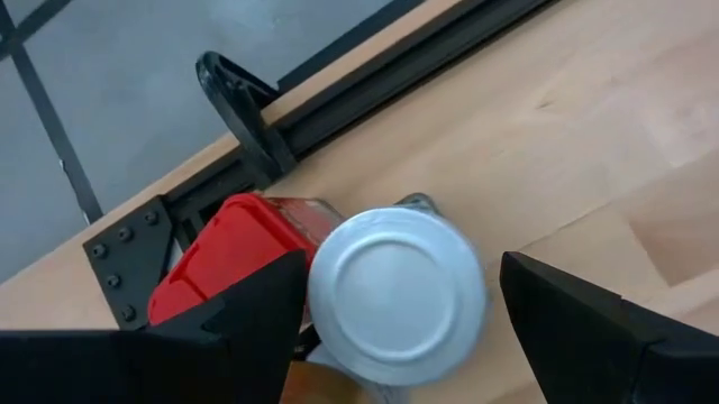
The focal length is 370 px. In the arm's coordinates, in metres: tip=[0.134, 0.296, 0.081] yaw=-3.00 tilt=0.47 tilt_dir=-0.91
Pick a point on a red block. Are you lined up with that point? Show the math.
Red block: at (225, 264)
Going straight down, the gripper lands at: (396, 269)
Gap right in the picture: about -0.060 m
Gap up in the picture: about 0.000 m
Picture right, in the arm's axes = (cos(yaw), sin(yaw)) = (cos(-3.00), sin(-3.00)) = (-0.990, -0.141)
Picture up, in the arm's axes = (-sin(yaw), cos(yaw)) = (0.141, -0.990)
Move = gap right * picture right + gap up * picture up = -0.060 * (-0.990, -0.141) + 0.000 * (0.141, -0.990) = (0.059, 0.008) m
New position = tip + move = (0.134, 0.296) + (0.059, 0.008) = (0.193, 0.304) m
Distance to move = sqrt(0.059^2 + 0.008^2) = 0.060 m
Lined up (within 0.02 m)? 0.060 >= 0.02, so no
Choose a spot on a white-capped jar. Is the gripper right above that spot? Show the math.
White-capped jar: at (396, 294)
Going straight down, the gripper lands at: (396, 269)
Gap right in the picture: about 0.004 m
Gap up in the picture: about -0.004 m
Picture right, in the arm's axes = (cos(yaw), sin(yaw)) = (cos(-3.00), sin(-3.00)) = (-0.990, -0.141)
Picture up, in the arm's axes = (-sin(yaw), cos(yaw)) = (0.141, -0.990)
Move = gap right * picture right + gap up * picture up = 0.004 * (-0.990, -0.141) + (-0.004) * (0.141, -0.990) = (-0.005, 0.003) m
New position = tip + move = (0.134, 0.296) + (-0.005, 0.003) = (0.129, 0.299) m
Distance to move = sqrt((-0.005)^2 + 0.003^2) = 0.006 m
Lined up (within 0.02 m)? 0.006 < 0.02, so yes
